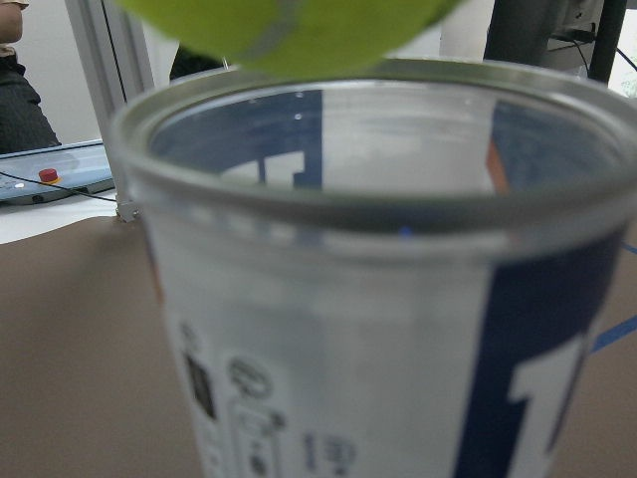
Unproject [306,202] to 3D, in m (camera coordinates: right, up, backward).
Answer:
(-0.003, 0.009, -0.107)

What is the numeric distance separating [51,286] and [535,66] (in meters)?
0.940

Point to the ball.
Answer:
(290,24)

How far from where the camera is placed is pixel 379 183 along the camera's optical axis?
0.649 feet

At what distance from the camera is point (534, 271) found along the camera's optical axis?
13.6cm

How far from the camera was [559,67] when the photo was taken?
0.985 metres

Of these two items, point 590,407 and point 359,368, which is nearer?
point 359,368

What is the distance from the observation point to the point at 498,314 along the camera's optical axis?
0.128 metres

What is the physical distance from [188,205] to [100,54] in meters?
0.399

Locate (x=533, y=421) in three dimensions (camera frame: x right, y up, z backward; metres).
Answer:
(0.073, -0.061, -0.155)

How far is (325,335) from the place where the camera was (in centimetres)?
10.8

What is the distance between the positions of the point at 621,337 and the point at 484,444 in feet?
0.899

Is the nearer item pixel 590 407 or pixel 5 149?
pixel 590 407

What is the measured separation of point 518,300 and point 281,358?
0.232ft

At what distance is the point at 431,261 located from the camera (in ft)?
0.366

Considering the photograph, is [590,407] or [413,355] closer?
[413,355]

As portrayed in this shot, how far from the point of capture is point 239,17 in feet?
0.486

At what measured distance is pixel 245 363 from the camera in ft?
0.391
